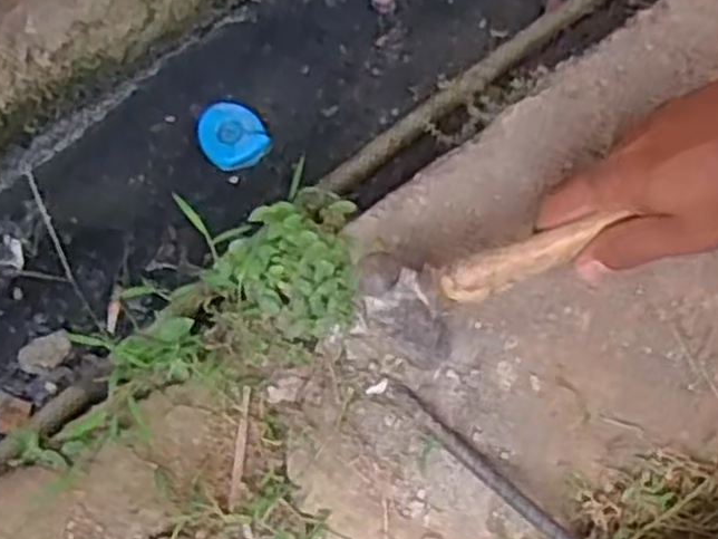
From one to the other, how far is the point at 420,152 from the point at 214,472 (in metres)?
0.33

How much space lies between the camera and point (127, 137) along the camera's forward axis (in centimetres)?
73.1

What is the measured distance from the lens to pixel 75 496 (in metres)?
0.52

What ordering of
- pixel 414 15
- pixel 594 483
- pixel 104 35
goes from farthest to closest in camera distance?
pixel 414 15, pixel 104 35, pixel 594 483

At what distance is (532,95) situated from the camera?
0.61 meters

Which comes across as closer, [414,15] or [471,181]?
[471,181]

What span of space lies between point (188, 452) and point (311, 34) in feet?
1.29

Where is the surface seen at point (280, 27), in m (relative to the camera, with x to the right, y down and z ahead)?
(-0.068, -0.207, 0.757)

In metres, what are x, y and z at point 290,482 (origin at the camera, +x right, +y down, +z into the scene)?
(-0.041, 0.128, 0.511)

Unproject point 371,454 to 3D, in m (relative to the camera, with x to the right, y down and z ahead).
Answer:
(0.008, 0.111, 0.514)

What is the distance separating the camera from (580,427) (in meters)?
0.53

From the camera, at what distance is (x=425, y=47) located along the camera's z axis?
0.76 m

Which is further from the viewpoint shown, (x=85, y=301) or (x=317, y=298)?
(x=85, y=301)

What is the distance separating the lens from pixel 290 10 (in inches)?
29.94

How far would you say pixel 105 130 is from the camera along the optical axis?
2.390 feet

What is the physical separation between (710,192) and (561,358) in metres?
0.17

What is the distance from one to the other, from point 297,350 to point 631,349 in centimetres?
21.0

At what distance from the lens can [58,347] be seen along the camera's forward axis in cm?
66.8

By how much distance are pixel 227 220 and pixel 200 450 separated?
0.788 ft

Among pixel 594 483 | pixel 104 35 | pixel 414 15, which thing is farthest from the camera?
pixel 414 15

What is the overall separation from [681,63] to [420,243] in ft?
0.72

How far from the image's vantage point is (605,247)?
0.45 meters

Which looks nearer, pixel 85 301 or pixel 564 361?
pixel 564 361
